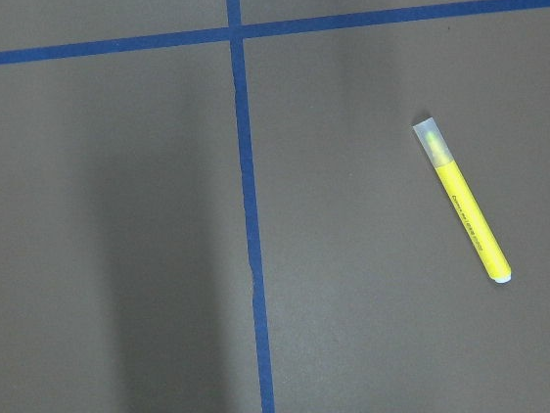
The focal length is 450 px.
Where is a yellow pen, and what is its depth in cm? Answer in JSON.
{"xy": [463, 202], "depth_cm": 33.7}
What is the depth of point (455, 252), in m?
0.348
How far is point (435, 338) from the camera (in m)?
0.351
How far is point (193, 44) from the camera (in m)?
0.351
